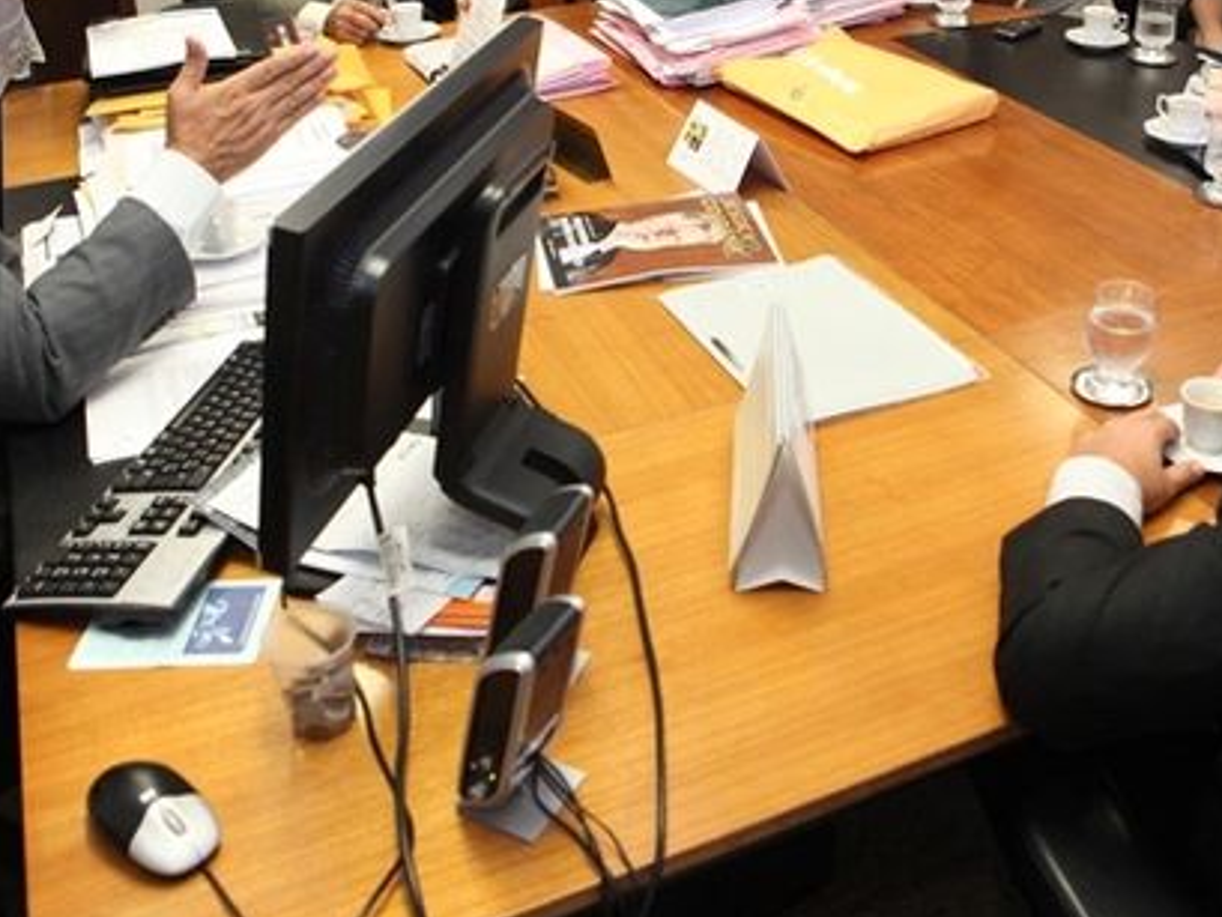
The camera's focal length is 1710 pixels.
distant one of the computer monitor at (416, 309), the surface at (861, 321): the surface at (861, 321)
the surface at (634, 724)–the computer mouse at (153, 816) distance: 0.32 m
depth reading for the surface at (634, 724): 1.20 m
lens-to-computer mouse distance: 1.10 m
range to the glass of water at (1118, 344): 1.56 m
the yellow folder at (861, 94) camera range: 2.20 m
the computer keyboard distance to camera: 1.38 m
